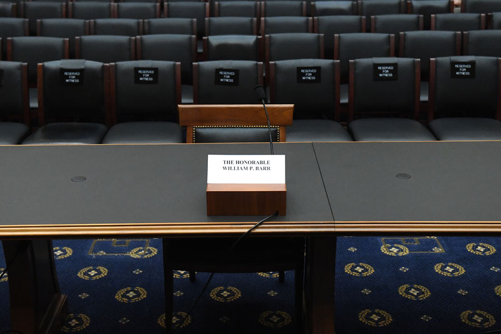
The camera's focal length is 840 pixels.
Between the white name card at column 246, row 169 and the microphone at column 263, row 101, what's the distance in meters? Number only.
0.49
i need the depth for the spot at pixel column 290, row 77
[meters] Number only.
5.16
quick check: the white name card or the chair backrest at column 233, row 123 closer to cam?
white name card
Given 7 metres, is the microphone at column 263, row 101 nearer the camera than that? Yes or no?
Yes
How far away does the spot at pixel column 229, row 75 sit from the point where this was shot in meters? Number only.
5.12
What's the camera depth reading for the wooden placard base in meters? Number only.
3.03
